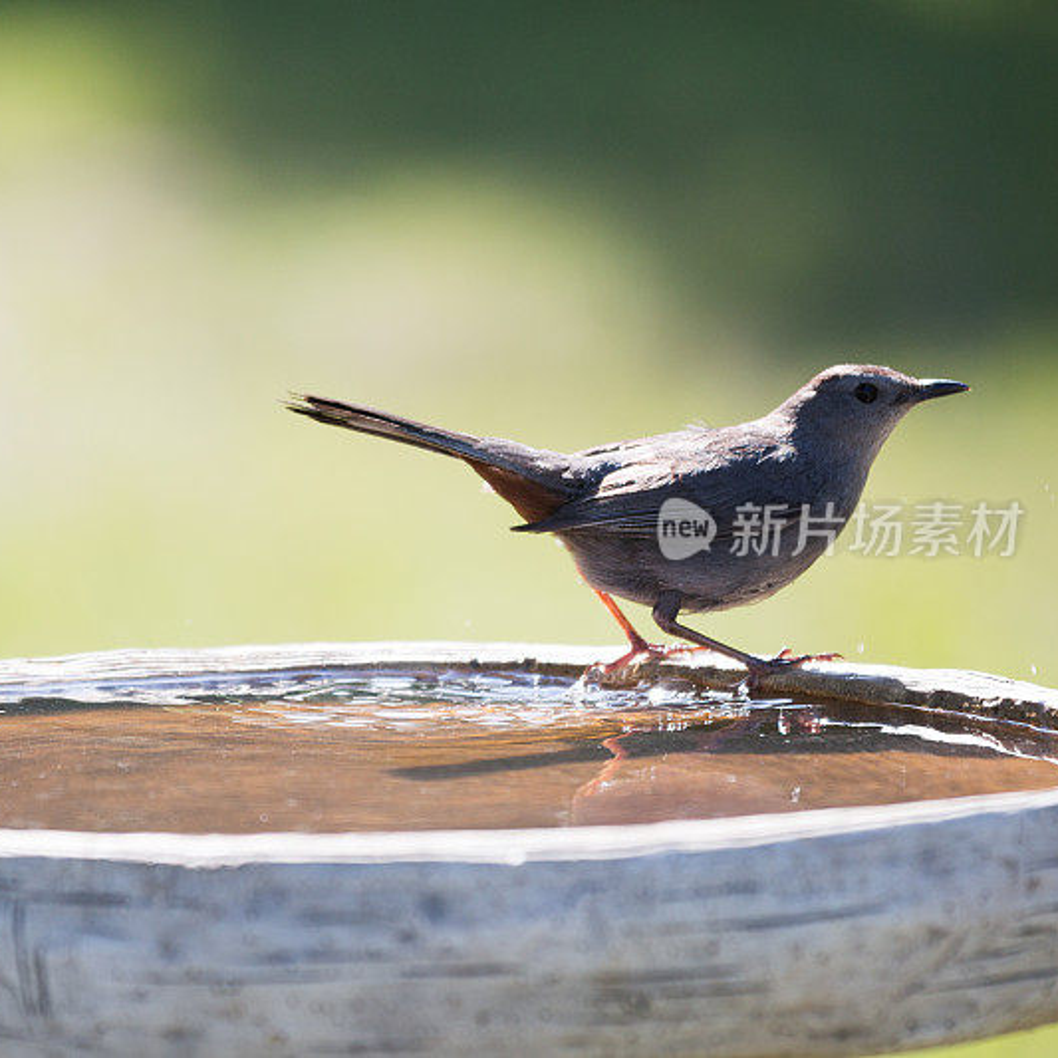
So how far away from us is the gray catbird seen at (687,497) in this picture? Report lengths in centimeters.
78.4 cm.

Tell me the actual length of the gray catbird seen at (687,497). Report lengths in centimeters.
21.0 cm.

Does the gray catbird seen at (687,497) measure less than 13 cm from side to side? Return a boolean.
True

